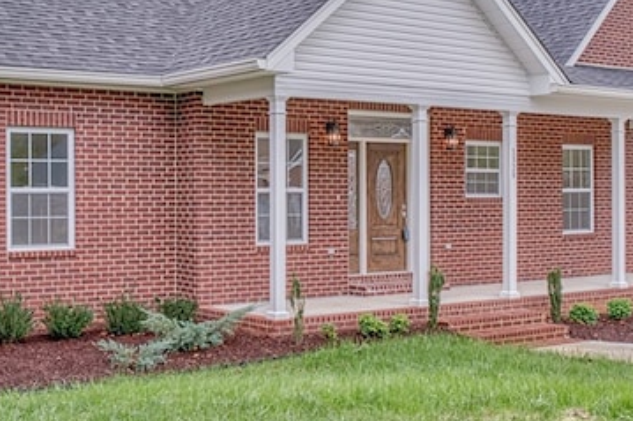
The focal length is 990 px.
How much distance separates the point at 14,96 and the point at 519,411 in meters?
7.59

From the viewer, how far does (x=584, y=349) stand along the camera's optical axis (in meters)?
12.7

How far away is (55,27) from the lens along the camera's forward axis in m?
13.0

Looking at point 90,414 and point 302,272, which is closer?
point 90,414

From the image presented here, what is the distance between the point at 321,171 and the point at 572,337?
13.7 ft

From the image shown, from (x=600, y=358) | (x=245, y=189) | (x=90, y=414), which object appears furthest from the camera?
(x=245, y=189)

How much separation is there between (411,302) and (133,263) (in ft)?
12.3

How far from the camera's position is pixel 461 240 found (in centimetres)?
1621

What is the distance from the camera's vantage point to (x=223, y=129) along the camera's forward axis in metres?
13.4

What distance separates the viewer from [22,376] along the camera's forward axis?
32.5ft

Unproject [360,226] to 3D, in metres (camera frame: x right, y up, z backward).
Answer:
(0.67, -0.24, -15.28)

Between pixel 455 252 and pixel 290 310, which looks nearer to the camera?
pixel 290 310

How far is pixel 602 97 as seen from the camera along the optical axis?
1554 cm

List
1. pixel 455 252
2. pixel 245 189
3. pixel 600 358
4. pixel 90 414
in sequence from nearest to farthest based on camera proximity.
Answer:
pixel 90 414 → pixel 600 358 → pixel 245 189 → pixel 455 252

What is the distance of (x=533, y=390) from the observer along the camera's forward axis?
26.8 ft

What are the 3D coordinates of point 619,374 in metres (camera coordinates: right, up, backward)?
(2.95, -1.59, -9.85)

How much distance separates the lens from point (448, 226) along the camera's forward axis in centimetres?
1602

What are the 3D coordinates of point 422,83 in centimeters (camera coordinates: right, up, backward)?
(141, 170, -1331)

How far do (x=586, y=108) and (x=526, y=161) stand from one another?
5.51ft

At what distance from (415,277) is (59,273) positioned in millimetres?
4673

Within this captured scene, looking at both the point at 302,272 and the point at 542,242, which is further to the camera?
the point at 542,242

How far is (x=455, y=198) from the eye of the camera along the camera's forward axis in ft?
52.8

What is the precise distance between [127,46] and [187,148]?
161cm
